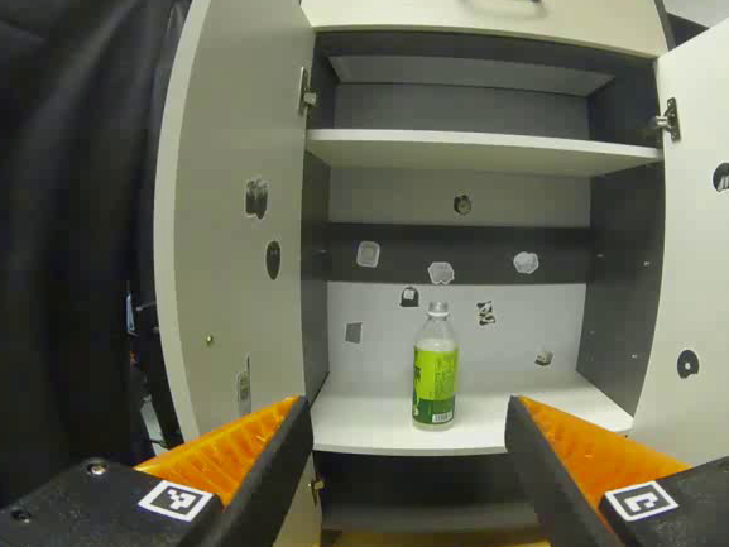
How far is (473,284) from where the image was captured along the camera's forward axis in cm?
68.5

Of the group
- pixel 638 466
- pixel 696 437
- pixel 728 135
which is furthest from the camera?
pixel 696 437

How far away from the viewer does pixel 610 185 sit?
21.86 inches

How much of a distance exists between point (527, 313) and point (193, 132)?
2.105 ft

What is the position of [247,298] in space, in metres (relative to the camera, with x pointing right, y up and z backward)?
(-0.092, -0.024, -0.307)

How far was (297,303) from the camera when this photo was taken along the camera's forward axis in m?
0.450

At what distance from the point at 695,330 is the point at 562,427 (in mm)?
364

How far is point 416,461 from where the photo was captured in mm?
710

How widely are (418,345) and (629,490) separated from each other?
17.95 inches

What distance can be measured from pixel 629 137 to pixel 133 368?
1.067 meters

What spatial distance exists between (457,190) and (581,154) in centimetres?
25.1

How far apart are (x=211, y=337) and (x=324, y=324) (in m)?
0.436

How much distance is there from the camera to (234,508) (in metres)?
0.084

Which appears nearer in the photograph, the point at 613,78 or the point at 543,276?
the point at 613,78

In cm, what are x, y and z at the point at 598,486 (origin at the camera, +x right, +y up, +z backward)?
(6.0, -6.9, -8.2)

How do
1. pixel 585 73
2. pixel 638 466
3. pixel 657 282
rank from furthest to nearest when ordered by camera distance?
1. pixel 585 73
2. pixel 657 282
3. pixel 638 466

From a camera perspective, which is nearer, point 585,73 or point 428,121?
point 585,73

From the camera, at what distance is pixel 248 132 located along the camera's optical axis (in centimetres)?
28.1

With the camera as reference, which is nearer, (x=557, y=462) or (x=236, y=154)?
(x=557, y=462)

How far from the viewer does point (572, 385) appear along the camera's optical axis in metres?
0.632

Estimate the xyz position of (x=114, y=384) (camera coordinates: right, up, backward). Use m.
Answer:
(-0.511, -0.270, -0.681)

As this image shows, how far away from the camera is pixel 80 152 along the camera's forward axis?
561 millimetres

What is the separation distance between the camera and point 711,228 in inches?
12.13
